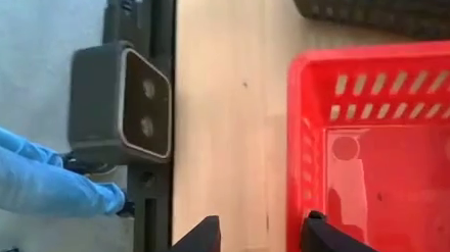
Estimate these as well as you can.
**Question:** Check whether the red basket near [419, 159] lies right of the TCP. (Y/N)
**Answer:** Y

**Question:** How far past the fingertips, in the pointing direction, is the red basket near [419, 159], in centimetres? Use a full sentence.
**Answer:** Along where the gripper points, the separation between its tips and the red basket near [419, 159] is 4.7 centimetres.

